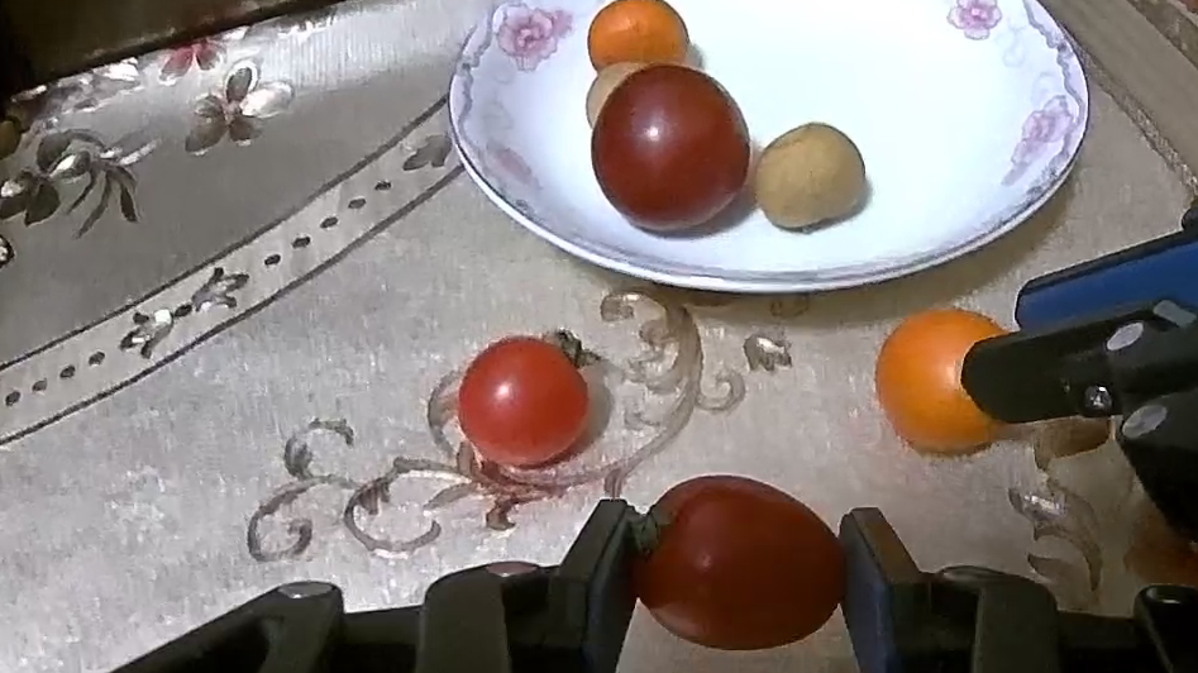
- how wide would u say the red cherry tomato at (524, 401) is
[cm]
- 3 centimeters
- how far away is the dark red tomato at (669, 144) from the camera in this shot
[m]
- 0.22 meters
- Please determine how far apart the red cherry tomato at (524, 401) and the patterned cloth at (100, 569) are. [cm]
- 12 centimeters
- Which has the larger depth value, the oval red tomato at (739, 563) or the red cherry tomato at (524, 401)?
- the red cherry tomato
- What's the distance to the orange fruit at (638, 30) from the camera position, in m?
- 0.27 meters
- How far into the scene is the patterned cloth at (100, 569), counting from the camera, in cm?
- 18 centimeters
